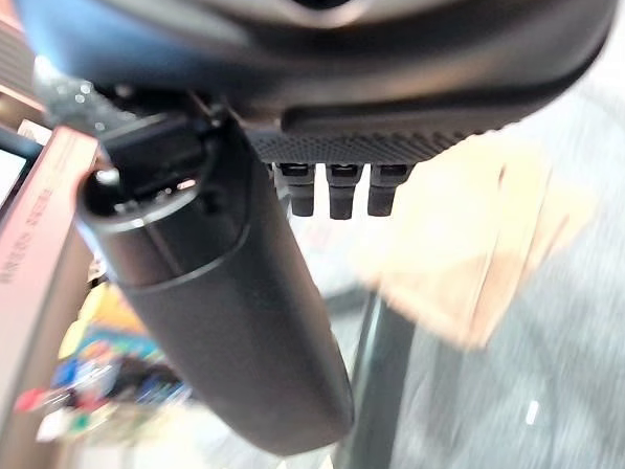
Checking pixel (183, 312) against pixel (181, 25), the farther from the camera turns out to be pixel (183, 312).
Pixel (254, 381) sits 0.09 meters from the camera.
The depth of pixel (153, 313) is 0.07 meters.
